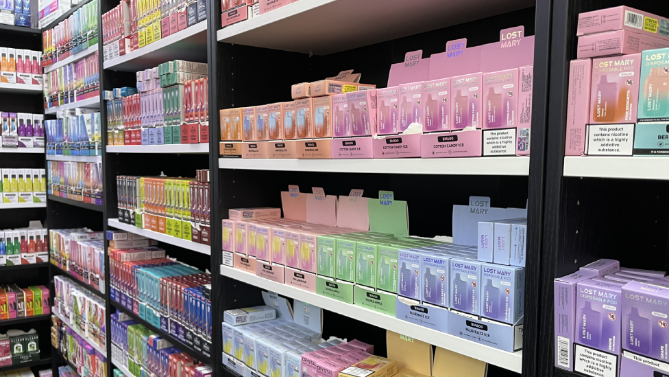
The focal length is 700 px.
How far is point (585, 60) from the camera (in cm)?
66.0
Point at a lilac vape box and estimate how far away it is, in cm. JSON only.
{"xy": [566, 315], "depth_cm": 67.8}
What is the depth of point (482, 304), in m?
0.754
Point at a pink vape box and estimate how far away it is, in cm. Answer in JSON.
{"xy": [578, 106], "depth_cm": 66.4}
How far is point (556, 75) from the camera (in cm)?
67.0
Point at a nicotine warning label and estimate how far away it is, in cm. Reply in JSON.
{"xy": [610, 139], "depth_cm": 65.0}
